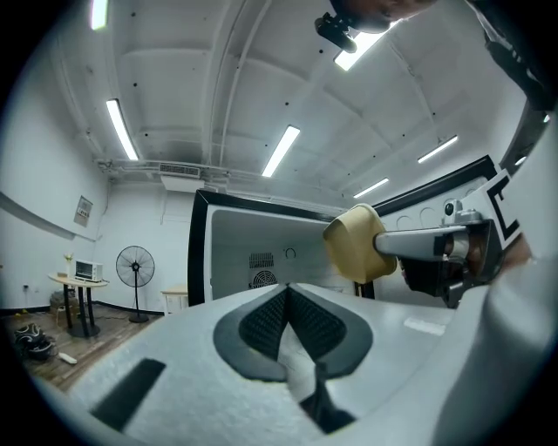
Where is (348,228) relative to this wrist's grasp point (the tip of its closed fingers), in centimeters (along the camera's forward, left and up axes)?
(5.0, -7.9, 4.4)

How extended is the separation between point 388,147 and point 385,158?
19.78 inches

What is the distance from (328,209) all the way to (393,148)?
283.5 centimetres

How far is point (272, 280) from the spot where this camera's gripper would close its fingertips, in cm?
32.8

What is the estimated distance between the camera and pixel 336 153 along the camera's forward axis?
3176 millimetres

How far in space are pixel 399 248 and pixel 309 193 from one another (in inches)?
171.26

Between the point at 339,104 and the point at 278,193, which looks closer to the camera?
the point at 339,104

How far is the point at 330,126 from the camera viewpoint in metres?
2.381

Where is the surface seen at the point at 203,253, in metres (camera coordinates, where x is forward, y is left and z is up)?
(0.161, 0.105, -0.043)

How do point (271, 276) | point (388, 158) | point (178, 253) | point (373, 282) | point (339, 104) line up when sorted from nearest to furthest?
point (373, 282)
point (271, 276)
point (339, 104)
point (178, 253)
point (388, 158)

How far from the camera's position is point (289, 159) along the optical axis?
3.304 meters

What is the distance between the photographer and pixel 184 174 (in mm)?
2239

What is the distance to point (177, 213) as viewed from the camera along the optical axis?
2696 mm

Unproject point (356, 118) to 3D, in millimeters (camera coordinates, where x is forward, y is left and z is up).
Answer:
(2122, -1578, 2189)

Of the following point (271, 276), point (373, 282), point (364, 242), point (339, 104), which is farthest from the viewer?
point (339, 104)

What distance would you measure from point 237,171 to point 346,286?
2.715 m

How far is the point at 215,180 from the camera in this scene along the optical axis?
275.7cm

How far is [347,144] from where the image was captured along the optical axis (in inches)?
112.22

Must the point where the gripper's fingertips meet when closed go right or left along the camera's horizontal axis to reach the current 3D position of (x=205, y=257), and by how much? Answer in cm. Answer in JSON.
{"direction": "left", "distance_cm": 11.2}

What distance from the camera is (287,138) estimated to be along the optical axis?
1753 millimetres

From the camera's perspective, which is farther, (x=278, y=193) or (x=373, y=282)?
(x=278, y=193)

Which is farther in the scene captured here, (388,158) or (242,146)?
(388,158)

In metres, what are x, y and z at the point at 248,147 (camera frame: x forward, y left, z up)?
(2.711, 0.730, 1.682)

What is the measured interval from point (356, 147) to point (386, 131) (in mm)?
899

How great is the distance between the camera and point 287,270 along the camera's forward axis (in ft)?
1.521

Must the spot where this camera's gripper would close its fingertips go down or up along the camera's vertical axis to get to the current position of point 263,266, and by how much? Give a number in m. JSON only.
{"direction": "down", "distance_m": 0.097}

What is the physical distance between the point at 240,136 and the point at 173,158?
1688 millimetres
